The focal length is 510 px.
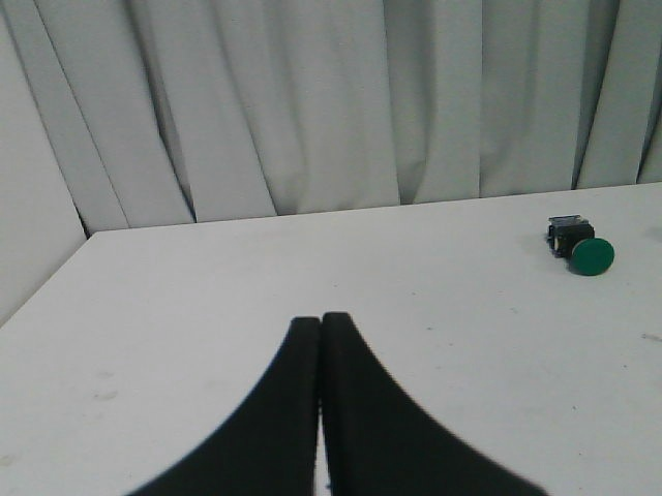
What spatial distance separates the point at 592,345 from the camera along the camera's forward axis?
43.3cm

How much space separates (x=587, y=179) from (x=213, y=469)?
697mm

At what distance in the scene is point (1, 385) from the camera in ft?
1.574

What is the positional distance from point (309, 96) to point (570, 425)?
17.34 inches

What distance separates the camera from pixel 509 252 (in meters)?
0.590

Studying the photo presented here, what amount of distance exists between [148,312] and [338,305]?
21.3 centimetres

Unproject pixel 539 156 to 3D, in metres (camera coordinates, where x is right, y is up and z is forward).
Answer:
(0.262, 0.087, 0.645)

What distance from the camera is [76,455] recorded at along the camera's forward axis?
0.392 metres

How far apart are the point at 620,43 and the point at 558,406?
0.413m

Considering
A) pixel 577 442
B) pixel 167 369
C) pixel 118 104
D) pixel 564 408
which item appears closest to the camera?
pixel 577 442

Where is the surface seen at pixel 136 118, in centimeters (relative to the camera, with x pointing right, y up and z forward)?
(-25.4, 13.9, 66.3)

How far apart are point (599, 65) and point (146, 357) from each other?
0.589 metres

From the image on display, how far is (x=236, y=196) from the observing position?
71.8cm

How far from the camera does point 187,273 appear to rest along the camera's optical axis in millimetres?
640

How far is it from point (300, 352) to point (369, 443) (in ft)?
0.104

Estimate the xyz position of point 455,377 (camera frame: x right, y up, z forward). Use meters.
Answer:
(0.102, -0.126, 0.420)

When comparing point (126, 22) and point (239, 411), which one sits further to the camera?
point (126, 22)

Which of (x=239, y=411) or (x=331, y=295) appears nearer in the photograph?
(x=239, y=411)

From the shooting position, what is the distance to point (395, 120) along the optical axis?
64.1 centimetres

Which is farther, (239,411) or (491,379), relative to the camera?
(491,379)

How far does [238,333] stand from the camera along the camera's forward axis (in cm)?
51.2

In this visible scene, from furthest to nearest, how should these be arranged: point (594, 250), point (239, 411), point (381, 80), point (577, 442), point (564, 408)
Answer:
1. point (381, 80)
2. point (594, 250)
3. point (564, 408)
4. point (577, 442)
5. point (239, 411)

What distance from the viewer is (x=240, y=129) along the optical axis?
0.664 m
